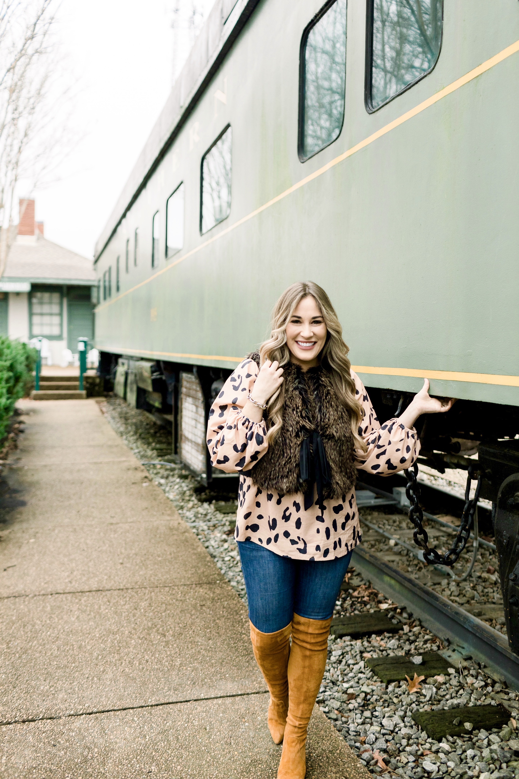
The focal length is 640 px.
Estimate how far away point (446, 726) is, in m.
2.539
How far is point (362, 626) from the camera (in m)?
3.385
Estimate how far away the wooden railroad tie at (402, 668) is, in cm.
296.2
